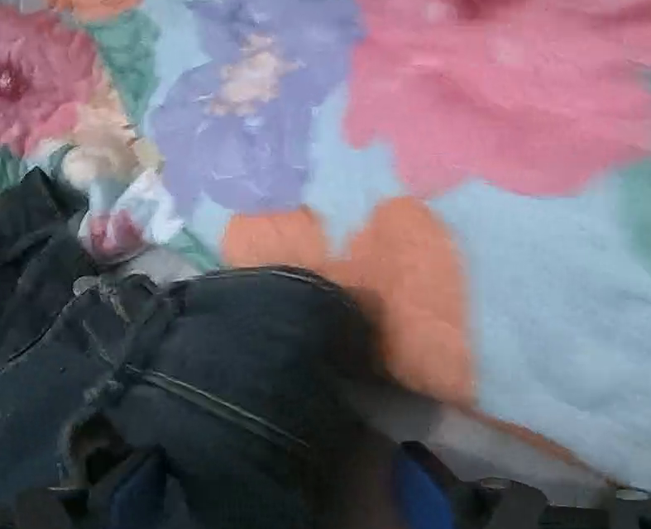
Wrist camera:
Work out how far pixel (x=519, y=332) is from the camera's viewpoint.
I'd say 5.0in.
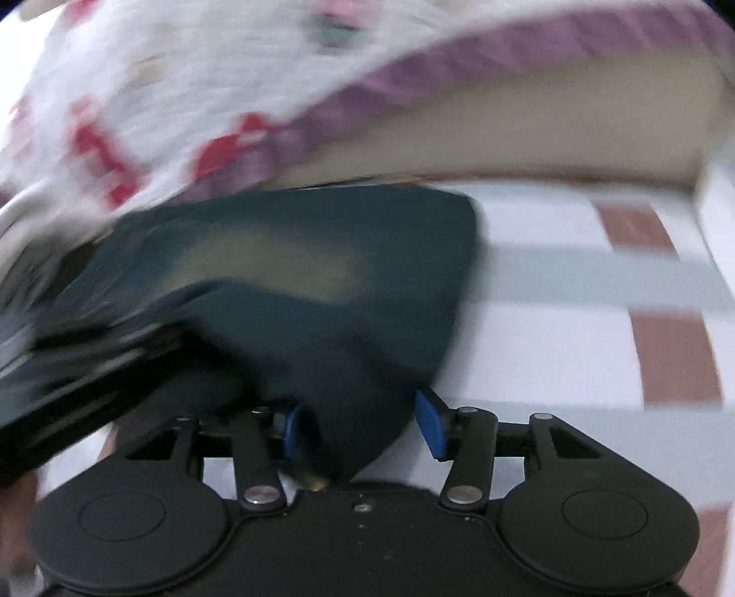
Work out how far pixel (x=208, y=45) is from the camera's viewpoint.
I'd say 10.5in.
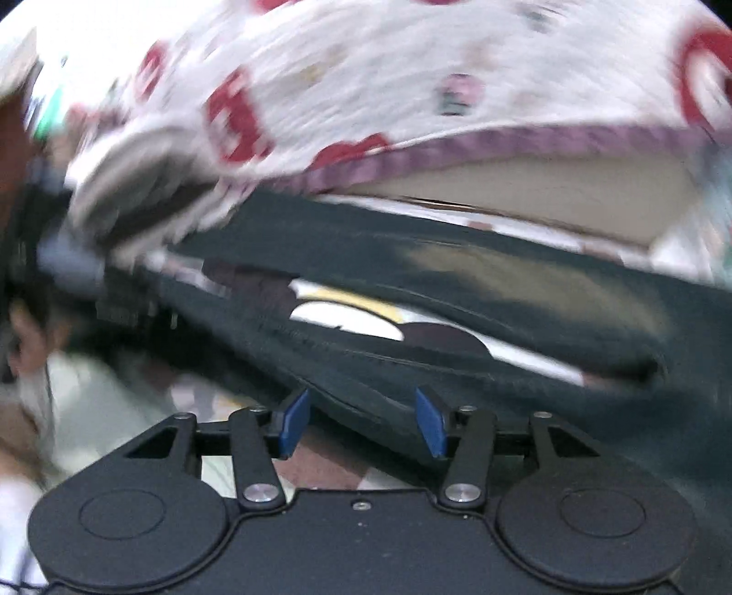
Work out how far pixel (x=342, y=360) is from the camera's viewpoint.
I'd say 12.3in.
